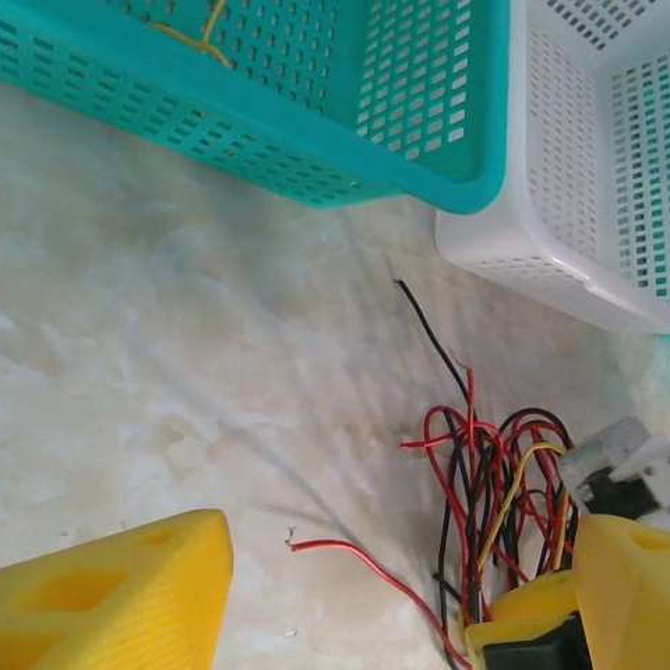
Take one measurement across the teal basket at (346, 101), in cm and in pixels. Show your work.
True size ≈ 19.6 cm
Opposite edges: (69, 106), (505, 106)
Size in pixels = 505 - 69 = 436 px
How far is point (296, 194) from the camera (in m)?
0.289
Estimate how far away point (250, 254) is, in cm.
28.4
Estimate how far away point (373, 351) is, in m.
0.319
